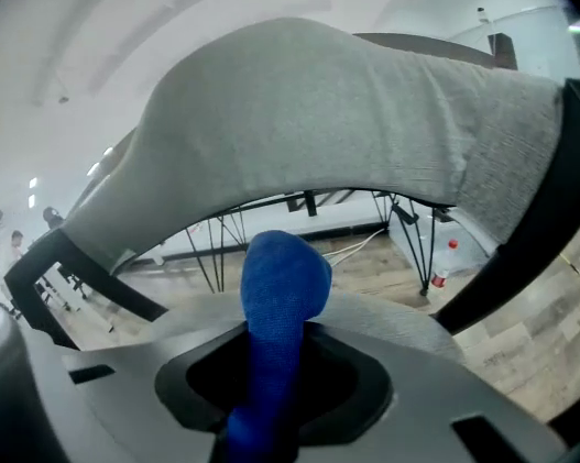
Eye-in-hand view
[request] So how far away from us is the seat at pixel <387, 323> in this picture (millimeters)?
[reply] 134
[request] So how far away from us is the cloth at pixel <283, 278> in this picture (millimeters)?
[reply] 99
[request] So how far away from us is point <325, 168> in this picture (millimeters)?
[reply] 189
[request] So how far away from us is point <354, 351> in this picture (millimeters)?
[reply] 61
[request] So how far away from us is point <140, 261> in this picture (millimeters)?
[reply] 1307
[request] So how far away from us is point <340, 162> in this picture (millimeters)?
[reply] 176
